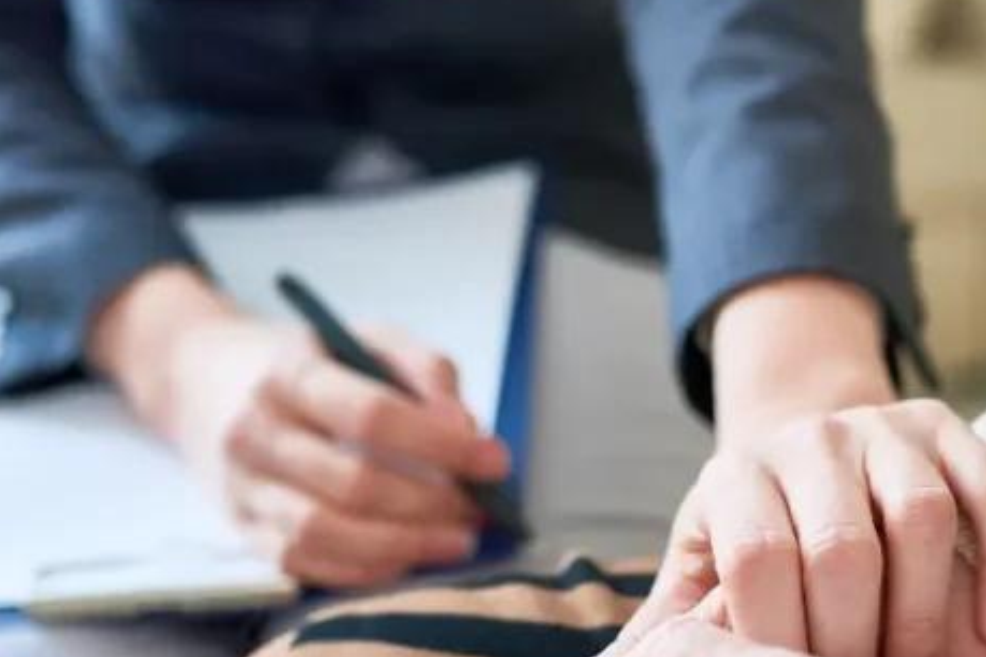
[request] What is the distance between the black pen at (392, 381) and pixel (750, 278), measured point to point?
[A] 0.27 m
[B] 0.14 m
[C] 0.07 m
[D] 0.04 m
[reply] [B] 0.14 m
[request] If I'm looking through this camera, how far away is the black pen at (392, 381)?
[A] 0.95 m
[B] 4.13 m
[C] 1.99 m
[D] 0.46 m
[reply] [A] 0.95 m
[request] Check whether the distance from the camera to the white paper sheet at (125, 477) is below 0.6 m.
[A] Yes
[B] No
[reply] [B] No
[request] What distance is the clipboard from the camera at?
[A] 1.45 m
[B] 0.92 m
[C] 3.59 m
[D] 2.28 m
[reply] [B] 0.92 m
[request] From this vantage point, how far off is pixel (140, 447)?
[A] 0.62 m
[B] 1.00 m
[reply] [B] 1.00 m
